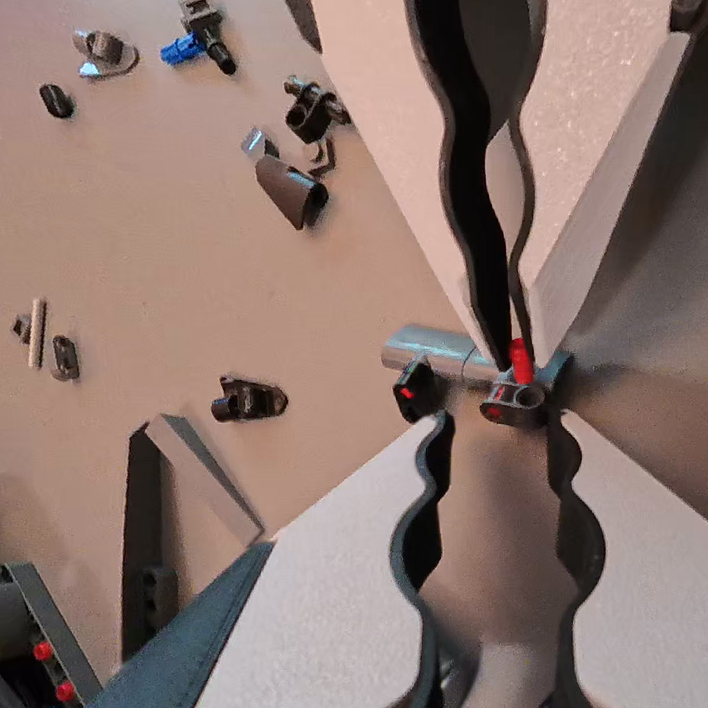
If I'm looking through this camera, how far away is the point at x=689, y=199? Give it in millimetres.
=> about 143mm
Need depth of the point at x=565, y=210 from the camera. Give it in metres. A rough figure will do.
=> about 0.11m
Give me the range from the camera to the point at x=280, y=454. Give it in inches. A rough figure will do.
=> about 8in
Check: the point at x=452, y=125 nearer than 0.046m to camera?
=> nope
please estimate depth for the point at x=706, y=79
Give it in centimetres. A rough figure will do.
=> about 15cm
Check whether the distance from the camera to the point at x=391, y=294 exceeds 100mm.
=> yep
